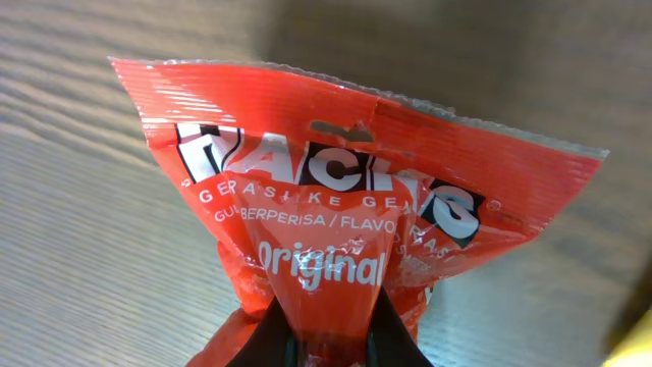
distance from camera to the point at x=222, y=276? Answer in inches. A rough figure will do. Around 6 in.
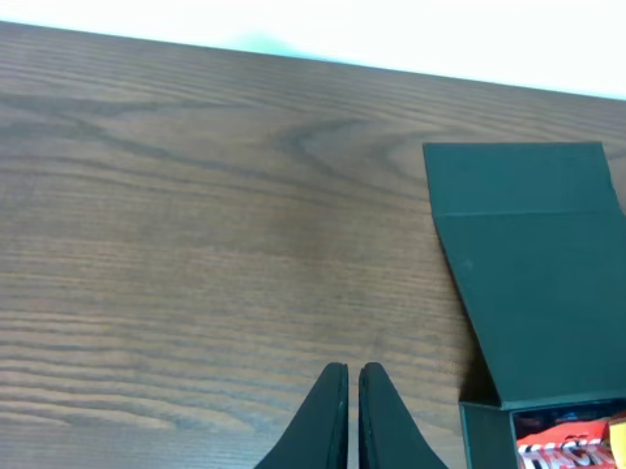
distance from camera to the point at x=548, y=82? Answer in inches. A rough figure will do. Around 18 in.
